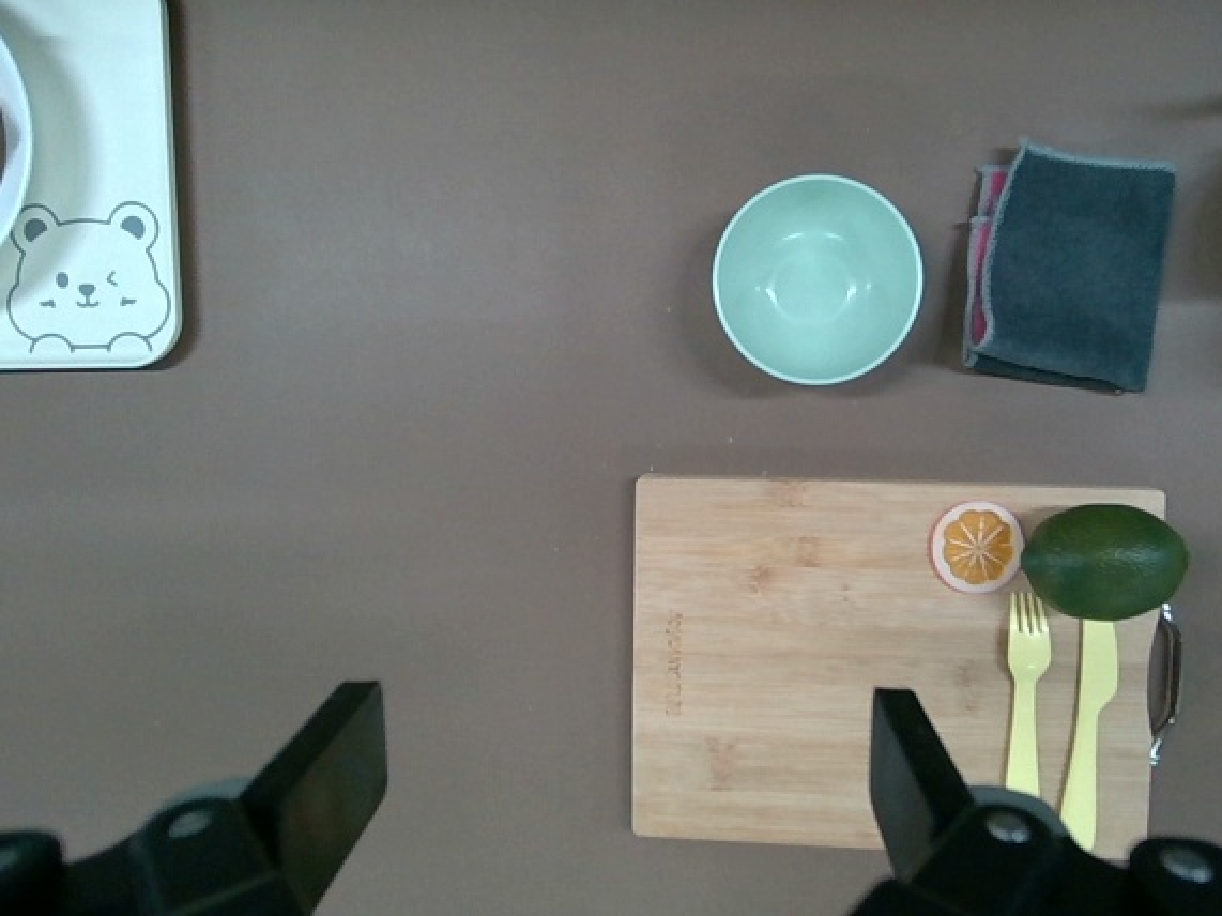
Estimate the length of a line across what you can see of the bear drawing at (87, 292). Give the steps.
True size ≈ 8.6 cm
Edge pixels: (85, 219), (90, 347)
Size in the image = √((90 − 85)² + (347 − 219)²) = 128 px
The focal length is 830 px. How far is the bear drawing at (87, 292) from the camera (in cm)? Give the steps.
Distance from the camera = focal length × true size ÷ size in the image = 830 × 8.6 ÷ 128 = 55.8 cm
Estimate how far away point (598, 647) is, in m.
0.55
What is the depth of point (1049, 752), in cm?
51.8
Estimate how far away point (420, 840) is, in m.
0.57
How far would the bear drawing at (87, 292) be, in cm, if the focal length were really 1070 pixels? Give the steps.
Distance from the camera = focal length × true size ÷ size in the image = 1070 × 8.6 ÷ 128 = 71.9 cm
